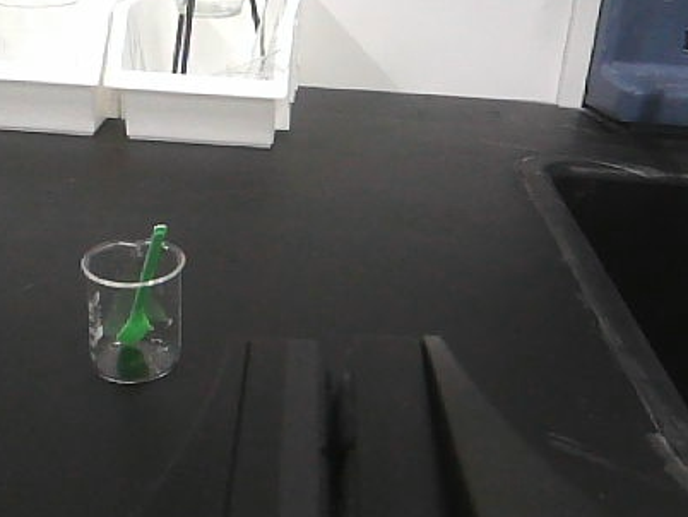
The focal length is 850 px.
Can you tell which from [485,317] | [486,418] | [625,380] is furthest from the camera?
[485,317]

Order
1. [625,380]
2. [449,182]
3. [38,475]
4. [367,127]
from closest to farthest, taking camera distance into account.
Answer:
[38,475]
[625,380]
[449,182]
[367,127]

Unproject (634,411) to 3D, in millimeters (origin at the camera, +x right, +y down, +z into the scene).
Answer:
(146, 76, 439)

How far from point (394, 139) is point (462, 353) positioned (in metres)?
0.351

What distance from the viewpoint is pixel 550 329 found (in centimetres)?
50.5

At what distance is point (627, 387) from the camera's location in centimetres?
45.7

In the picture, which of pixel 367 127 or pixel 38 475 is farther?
pixel 367 127

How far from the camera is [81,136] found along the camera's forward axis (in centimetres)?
73.3

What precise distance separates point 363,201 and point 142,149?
0.202 m

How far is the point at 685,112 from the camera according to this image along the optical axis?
0.818 meters

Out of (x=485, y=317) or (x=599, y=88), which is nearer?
(x=485, y=317)

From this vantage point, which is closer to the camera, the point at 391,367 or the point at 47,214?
the point at 391,367

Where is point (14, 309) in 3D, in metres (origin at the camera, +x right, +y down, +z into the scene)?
(-0.186, 0.028, 0.484)

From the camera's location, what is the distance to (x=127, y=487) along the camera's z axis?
0.369m

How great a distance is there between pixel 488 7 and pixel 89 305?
0.620 metres

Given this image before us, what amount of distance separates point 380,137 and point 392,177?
3.91 inches

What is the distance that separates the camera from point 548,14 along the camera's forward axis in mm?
891

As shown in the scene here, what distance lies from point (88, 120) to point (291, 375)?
672 mm

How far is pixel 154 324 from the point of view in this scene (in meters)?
0.417

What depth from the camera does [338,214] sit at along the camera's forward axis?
0.628 metres

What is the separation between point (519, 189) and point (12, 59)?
458 millimetres

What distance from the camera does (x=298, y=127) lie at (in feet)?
2.613

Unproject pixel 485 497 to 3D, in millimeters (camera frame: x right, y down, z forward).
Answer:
(14, 23, 85)
